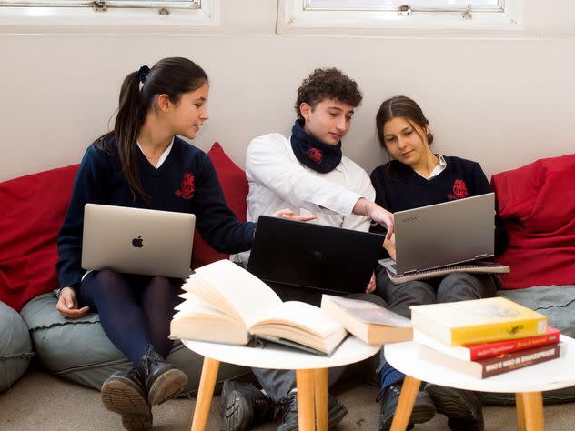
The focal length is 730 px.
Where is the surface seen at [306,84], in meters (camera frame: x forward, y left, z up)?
(2.54, -0.07, 0.46)

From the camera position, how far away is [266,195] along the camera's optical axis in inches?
98.0

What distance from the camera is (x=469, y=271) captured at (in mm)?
2106

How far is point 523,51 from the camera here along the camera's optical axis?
9.06 feet

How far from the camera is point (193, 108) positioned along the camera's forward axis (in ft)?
7.22

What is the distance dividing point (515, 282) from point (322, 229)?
0.95 metres

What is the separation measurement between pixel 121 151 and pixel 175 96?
0.23 meters

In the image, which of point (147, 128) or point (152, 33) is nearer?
point (147, 128)

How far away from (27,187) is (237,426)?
4.15 feet

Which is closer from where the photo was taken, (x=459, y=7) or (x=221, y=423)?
(x=221, y=423)

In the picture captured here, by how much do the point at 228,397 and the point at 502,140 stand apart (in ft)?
5.20

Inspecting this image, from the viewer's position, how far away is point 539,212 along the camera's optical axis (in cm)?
246

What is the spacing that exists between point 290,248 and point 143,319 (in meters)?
0.42

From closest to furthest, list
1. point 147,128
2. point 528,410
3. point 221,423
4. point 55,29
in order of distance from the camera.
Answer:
point 528,410, point 221,423, point 147,128, point 55,29

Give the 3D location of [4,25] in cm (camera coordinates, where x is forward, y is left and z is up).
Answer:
(270, 104, 70)

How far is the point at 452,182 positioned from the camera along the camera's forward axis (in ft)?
8.25

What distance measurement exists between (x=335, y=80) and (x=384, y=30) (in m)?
0.47

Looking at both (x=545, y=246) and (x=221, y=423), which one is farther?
(x=545, y=246)

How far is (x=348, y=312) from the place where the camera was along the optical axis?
139 cm

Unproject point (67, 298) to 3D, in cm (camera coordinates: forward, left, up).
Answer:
(209, 62, -24)

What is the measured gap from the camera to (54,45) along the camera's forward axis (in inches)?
106

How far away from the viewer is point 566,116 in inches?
110

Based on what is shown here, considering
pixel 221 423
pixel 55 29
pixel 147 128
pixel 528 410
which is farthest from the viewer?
pixel 55 29
